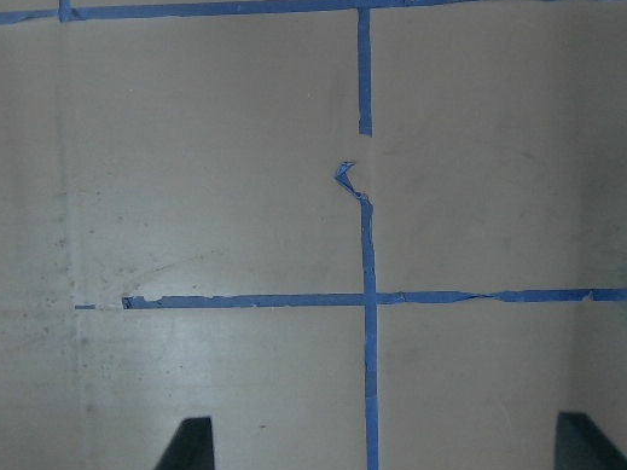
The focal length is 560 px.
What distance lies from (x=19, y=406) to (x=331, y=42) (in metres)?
0.412

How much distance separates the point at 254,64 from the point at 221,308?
203 millimetres

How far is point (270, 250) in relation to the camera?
46.6 centimetres

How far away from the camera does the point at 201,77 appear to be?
0.455m

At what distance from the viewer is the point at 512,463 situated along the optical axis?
468mm

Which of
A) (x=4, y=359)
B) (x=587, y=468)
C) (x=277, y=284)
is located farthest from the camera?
(x=4, y=359)

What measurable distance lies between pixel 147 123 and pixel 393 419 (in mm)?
320

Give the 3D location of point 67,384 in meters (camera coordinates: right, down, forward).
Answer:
(-0.213, 0.130, 0.499)

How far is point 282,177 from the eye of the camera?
45.8 cm

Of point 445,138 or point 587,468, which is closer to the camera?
point 587,468

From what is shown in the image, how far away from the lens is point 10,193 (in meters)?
0.483

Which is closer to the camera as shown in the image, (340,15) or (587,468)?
(587,468)

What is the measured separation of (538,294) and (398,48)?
0.749ft

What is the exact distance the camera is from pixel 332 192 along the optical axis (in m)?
0.455

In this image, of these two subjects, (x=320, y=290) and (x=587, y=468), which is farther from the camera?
(x=320, y=290)

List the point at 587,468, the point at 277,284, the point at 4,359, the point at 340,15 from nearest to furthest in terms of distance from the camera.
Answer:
the point at 587,468, the point at 340,15, the point at 277,284, the point at 4,359

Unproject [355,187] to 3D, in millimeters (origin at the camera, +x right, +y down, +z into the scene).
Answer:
(34, -38, 453)

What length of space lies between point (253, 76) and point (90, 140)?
146 mm

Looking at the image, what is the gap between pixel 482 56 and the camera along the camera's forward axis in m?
0.430

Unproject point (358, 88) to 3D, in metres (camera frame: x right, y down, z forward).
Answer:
(0.036, -0.117, 0.443)

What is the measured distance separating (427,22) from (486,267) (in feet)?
0.662

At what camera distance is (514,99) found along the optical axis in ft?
1.417

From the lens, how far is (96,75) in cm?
46.3
